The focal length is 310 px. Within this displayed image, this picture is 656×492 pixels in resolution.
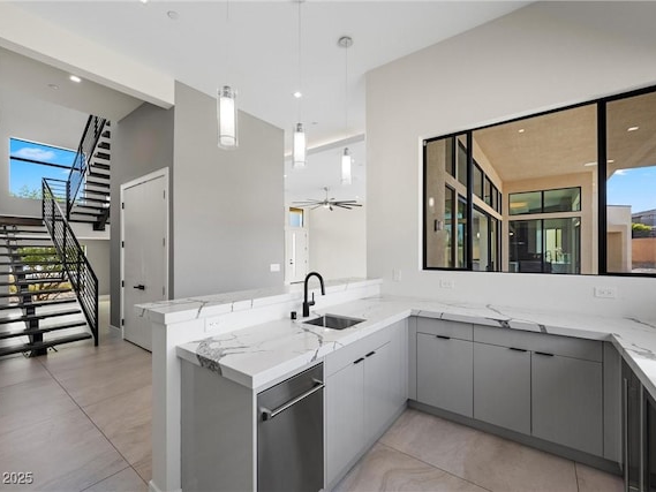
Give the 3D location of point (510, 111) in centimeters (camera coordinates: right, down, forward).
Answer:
(160, -118, 265)

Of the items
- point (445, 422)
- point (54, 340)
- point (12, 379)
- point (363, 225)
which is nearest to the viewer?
point (445, 422)

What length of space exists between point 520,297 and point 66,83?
5.42m

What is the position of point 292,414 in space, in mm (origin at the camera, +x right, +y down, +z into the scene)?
(-165, 790, 1454)

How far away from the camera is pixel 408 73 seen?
3246 millimetres

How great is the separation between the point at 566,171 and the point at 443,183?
134 centimetres

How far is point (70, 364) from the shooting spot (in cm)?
369

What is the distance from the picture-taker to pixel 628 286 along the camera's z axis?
215 cm

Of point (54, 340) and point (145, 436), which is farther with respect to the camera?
point (54, 340)

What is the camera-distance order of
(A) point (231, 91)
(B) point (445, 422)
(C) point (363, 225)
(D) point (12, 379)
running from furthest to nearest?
(C) point (363, 225)
(D) point (12, 379)
(B) point (445, 422)
(A) point (231, 91)

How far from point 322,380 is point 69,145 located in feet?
31.1

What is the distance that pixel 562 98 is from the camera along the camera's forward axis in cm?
242

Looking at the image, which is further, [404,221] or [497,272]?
[404,221]

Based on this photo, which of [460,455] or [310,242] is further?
[310,242]

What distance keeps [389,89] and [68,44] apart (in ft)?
10.3

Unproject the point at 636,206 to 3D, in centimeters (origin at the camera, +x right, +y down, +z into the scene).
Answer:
(233, -30, 225)

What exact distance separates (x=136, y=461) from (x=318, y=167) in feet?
19.6

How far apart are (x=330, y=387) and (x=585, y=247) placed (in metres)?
2.70

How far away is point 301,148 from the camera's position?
2497 millimetres

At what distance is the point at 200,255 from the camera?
13.2ft

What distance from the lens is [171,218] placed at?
382cm

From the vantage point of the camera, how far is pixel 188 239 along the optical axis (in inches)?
154

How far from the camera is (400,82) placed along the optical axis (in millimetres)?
3306
